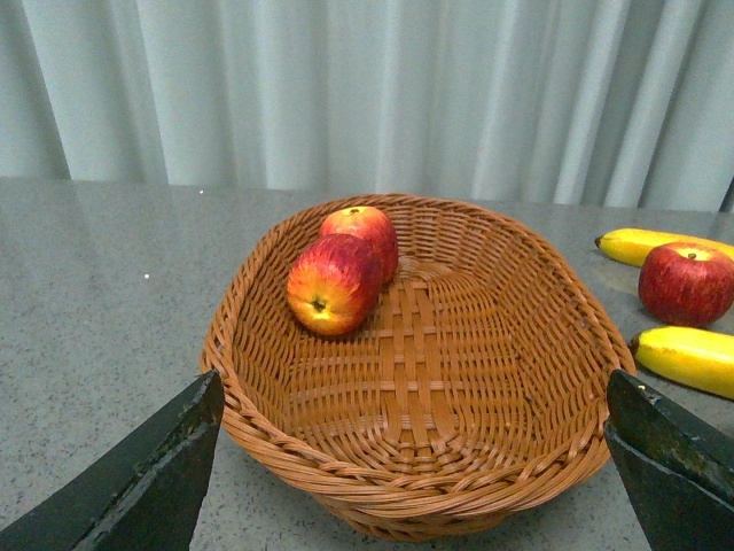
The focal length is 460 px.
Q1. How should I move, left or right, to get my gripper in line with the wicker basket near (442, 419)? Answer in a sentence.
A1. I'd say right.

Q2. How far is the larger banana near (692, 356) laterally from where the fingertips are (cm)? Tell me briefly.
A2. Just about 21.6 centimetres right.

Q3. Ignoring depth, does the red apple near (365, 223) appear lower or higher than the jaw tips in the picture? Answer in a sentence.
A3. The red apple near (365, 223) is higher in the picture.

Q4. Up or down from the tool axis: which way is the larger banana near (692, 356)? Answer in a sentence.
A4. It's down in the gripper's frame.

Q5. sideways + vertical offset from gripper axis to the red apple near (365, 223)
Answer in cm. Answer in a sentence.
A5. You'd move 0.9 centimetres left and 7.4 centimetres down.

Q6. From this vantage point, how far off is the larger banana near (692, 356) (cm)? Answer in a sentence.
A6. That's 31.3 centimetres.

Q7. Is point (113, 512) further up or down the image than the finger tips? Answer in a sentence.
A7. In the image, point (113, 512) appears further down.

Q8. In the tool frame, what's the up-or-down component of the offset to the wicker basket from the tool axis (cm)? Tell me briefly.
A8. 13.8 centimetres down relative to the gripper axis.

